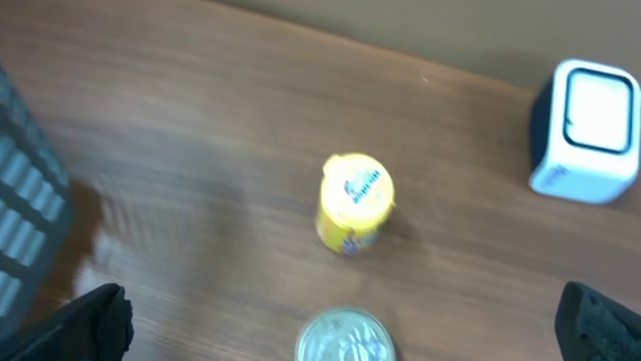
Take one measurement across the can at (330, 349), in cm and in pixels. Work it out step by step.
Physical size ≈ 7.5 cm
Edge pixels: (296, 349), (394, 349)
Size in the image = 394 − 296 = 98 px
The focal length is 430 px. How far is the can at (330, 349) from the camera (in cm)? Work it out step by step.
Distance from the camera = focal length × physical size / size in the image = 430 × 7.5 / 98 = 32.9 cm
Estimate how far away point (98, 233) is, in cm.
38.2
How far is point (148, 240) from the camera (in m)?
0.38
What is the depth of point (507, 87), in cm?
52.5
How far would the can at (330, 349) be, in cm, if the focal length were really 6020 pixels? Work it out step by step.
Distance from the camera = focal length × physical size / size in the image = 6020 × 7.5 / 98 = 460.7 cm
